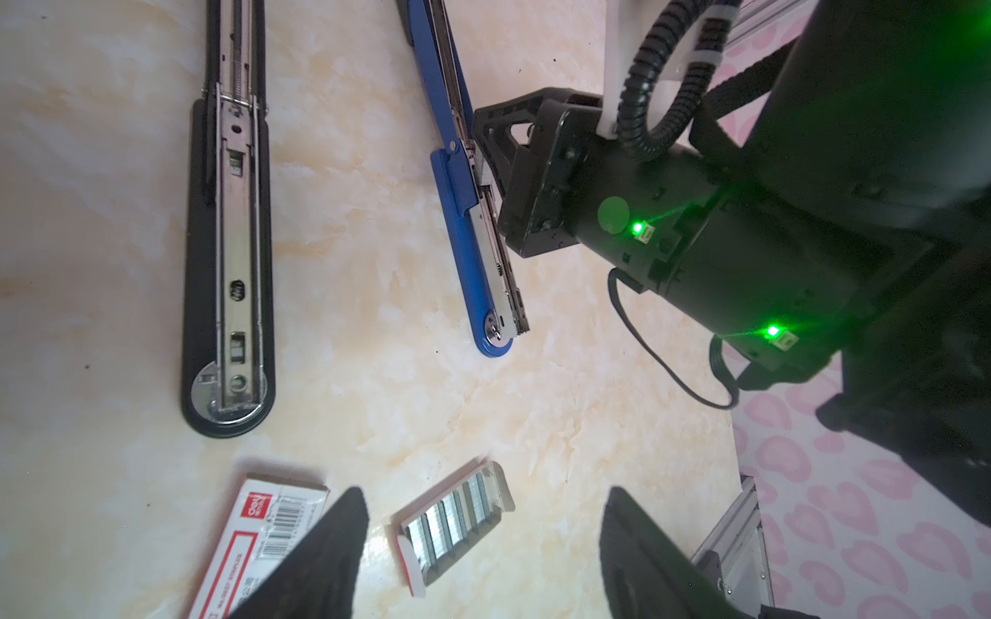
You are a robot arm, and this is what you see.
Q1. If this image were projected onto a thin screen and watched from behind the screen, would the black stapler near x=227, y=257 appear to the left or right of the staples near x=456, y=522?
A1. Right.

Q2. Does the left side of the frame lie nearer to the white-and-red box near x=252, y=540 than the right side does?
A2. Yes.

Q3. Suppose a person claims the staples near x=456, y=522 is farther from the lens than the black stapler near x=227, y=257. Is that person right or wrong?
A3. Right.

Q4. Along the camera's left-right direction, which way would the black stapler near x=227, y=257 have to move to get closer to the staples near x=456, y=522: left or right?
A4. Right.

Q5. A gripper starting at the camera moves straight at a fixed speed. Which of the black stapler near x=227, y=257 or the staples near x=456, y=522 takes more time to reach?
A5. The staples.

